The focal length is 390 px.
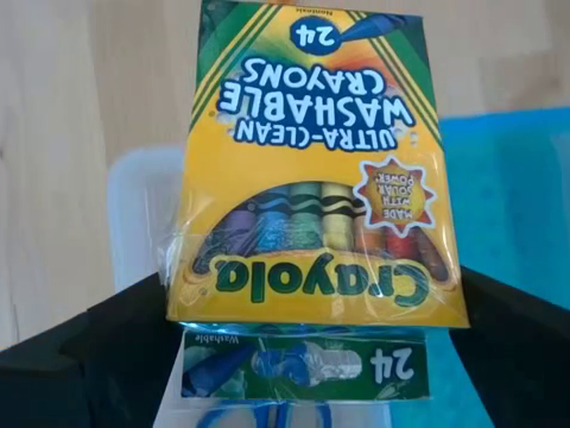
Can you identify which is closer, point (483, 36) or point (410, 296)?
point (410, 296)

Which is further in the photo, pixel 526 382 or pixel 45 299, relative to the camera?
pixel 45 299

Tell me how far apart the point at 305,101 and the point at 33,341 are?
0.08 m

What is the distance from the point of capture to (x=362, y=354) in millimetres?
105

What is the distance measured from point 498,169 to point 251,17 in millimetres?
179

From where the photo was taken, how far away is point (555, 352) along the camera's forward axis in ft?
0.22

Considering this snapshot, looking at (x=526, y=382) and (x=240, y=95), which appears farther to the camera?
(x=240, y=95)

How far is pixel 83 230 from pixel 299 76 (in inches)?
6.94

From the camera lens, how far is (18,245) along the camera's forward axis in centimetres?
22.3

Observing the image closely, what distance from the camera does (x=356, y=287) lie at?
0.09m

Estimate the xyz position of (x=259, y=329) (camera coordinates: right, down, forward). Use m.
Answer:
(-0.006, 0.029, 0.096)

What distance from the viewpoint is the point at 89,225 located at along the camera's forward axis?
8.88 inches

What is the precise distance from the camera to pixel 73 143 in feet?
0.74

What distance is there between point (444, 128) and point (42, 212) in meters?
0.24

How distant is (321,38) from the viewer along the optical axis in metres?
0.12

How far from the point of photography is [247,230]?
0.09 meters

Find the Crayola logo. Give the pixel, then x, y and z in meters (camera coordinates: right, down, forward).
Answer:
(312, 279), at (0.006, 0.015, 0.091)

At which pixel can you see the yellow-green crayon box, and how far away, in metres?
(312,178), 0.100 metres

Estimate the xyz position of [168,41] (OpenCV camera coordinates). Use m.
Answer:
(-0.072, -0.106, 0.233)
